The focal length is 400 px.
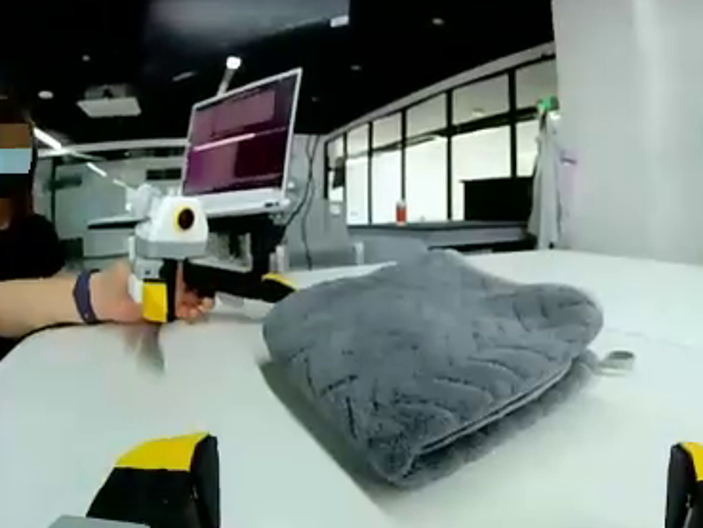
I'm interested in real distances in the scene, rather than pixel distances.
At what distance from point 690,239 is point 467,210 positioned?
262.6cm

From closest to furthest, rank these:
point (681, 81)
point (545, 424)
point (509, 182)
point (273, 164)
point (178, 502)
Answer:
point (178, 502) → point (545, 424) → point (273, 164) → point (681, 81) → point (509, 182)

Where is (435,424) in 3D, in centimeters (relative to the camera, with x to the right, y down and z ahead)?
(3.1, 6.3, 14.5)

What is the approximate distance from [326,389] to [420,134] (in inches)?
214.02

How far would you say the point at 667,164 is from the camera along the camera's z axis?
75.92 inches

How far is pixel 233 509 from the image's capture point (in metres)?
0.14

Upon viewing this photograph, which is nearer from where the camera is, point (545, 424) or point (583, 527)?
point (583, 527)

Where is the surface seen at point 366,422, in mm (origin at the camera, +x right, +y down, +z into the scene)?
(4, 66, 159)

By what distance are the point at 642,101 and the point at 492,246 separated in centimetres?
146.5

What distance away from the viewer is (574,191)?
8.134 ft

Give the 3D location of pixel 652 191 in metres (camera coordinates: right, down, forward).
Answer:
(1.881, -0.474, 1.988)

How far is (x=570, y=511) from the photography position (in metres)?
0.12

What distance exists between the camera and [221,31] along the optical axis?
701mm

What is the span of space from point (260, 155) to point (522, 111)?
12.235ft

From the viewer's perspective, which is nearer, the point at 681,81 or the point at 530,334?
the point at 530,334

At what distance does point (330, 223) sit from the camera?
293.1 centimetres

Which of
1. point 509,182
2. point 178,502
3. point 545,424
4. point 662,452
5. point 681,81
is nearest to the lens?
point 178,502

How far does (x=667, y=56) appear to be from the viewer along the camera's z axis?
1.78m

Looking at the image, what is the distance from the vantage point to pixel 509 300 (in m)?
0.24

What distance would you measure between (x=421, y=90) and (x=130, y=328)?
5393 millimetres

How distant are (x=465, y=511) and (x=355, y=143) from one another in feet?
22.38

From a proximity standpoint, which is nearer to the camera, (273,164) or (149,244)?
(149,244)

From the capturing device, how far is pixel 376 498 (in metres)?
0.15
